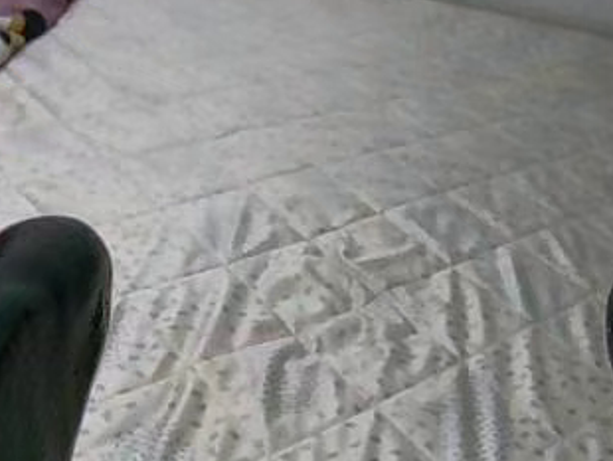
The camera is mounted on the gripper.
what is distance of the surface at [180, 147] to the camera
a) 82.8cm b) 126.2cm
a) 82.8cm
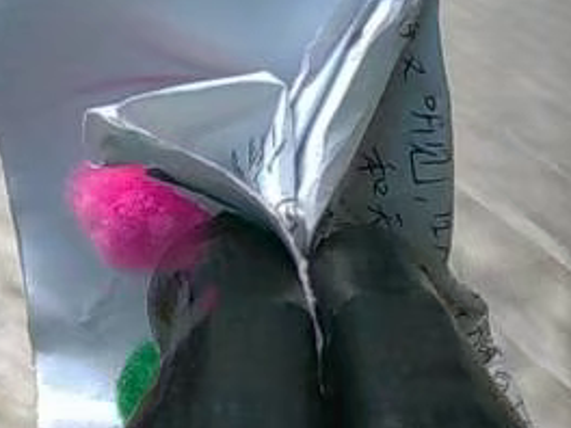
what is distance of the surface at [299, 119] to the camera
a) 10.2cm b) 6.9cm
a) 10.2cm
